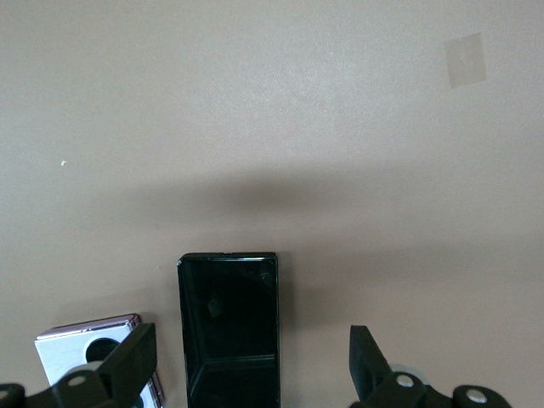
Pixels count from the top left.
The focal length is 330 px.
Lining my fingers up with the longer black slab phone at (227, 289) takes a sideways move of 0.9 in left.
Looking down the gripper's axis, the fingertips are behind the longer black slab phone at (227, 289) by 2.7 in.
